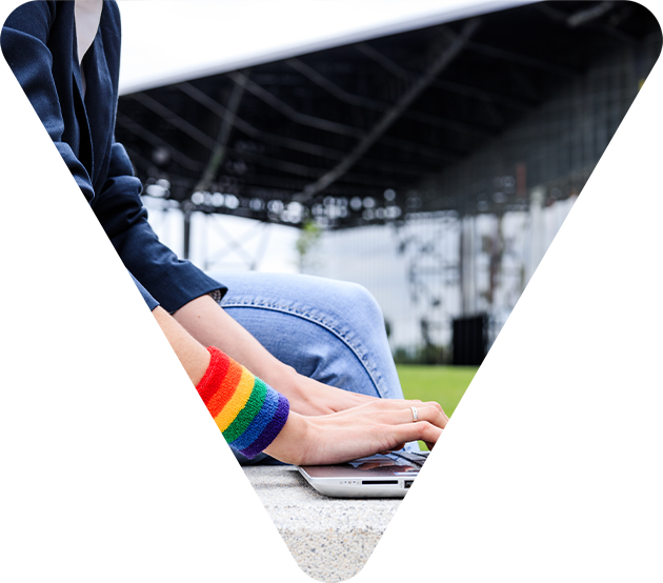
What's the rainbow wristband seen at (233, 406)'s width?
around 6.9 cm
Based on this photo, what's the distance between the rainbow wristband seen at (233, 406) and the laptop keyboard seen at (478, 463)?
around 20.5 cm
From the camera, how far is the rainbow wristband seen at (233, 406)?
around 73.3 cm
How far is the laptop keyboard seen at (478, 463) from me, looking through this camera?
around 80.0 cm
